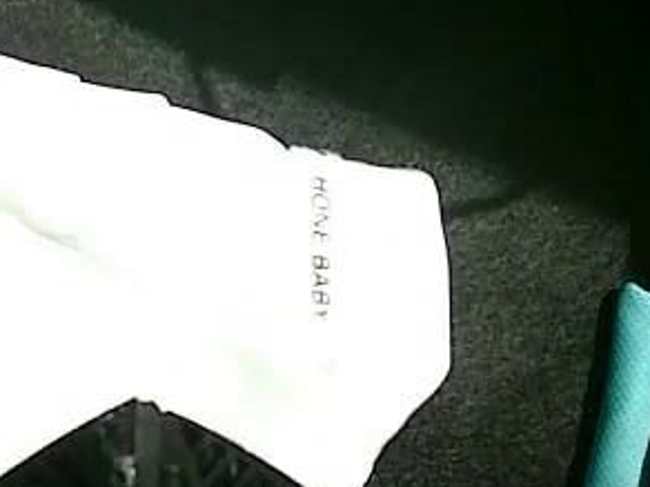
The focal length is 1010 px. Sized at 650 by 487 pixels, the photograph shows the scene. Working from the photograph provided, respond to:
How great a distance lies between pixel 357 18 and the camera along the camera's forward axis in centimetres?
22.5

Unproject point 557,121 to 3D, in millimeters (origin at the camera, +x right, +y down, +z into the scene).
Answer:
(51, -27, 235)

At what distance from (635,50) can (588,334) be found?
0.211 feet

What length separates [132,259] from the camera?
0.200 meters

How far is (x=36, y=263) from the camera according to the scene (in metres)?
0.197

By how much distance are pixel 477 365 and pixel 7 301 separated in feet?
0.343

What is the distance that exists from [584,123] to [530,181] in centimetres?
1.8

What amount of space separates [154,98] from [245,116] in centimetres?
2.4

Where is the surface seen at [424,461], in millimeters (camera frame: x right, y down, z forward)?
(22, 49, 230)

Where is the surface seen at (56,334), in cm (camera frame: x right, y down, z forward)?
(-5.3, 1.8, 19.7)

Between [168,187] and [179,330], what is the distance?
0.029 metres

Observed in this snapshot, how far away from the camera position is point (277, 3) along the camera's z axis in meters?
0.221

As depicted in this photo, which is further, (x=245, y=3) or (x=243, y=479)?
(x=245, y=3)

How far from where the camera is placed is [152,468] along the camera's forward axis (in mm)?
124

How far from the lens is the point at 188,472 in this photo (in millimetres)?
120

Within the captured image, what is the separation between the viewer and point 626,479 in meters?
0.223

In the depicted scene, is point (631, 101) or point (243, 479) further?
point (631, 101)

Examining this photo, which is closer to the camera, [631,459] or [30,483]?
[30,483]

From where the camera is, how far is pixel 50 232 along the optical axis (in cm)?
19.7

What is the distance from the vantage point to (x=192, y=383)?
7.95 inches
